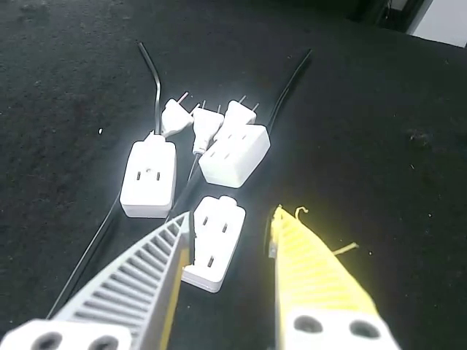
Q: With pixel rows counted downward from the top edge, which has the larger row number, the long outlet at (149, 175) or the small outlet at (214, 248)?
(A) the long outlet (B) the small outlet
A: B
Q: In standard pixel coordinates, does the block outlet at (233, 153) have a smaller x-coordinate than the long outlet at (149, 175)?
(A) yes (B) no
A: B
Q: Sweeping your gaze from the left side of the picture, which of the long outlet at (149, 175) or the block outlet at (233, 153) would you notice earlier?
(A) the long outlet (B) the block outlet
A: A
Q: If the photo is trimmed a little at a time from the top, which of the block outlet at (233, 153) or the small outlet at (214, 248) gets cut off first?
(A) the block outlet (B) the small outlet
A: A
